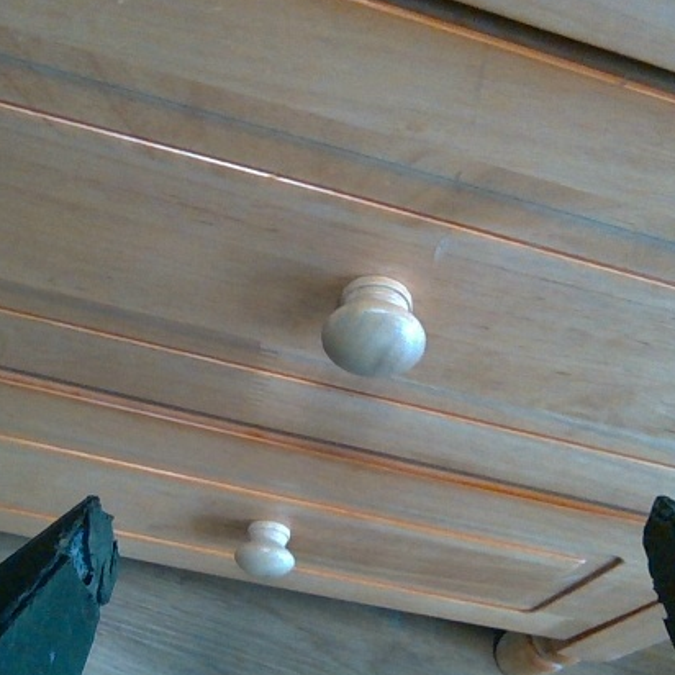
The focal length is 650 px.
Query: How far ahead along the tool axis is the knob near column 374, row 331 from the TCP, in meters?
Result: Still 0.062 m.
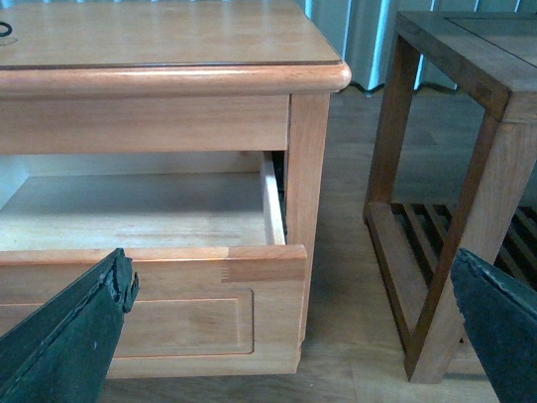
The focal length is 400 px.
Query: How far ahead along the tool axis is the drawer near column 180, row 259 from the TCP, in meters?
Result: Still 0.135 m.
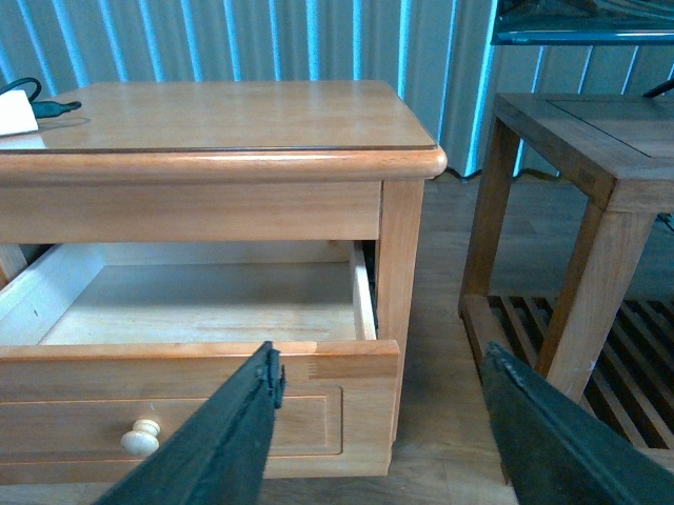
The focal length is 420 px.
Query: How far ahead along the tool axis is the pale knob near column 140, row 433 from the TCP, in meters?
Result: Still 0.120 m.
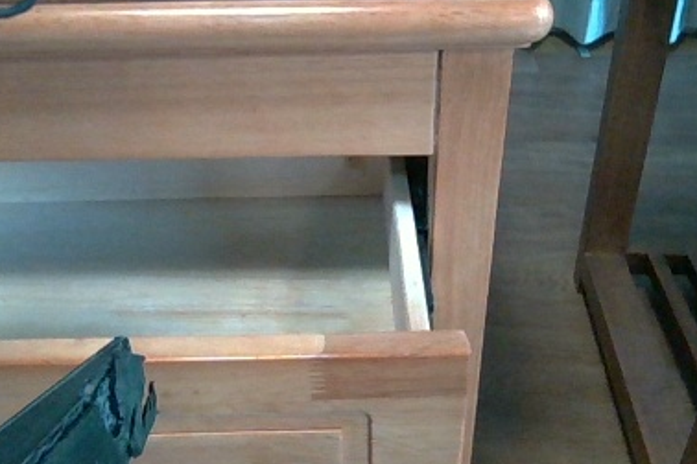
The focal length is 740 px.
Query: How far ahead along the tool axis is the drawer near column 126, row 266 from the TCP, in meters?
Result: Still 0.335 m.
